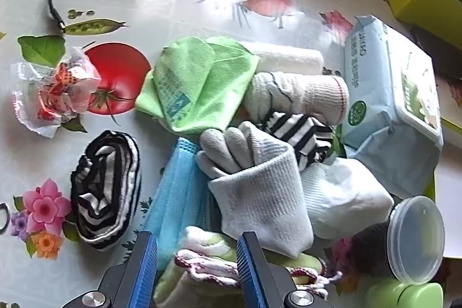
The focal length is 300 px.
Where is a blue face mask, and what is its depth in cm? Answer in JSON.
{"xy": [176, 198], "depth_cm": 18.7}
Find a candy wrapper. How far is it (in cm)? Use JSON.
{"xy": [53, 95], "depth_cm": 19.9}
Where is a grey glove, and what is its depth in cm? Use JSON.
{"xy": [255, 188], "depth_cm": 16.8}
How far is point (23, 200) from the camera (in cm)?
19.9
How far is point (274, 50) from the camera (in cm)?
22.7
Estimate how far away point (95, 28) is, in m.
0.241
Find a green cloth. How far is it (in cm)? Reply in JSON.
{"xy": [196, 82], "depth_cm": 20.9}
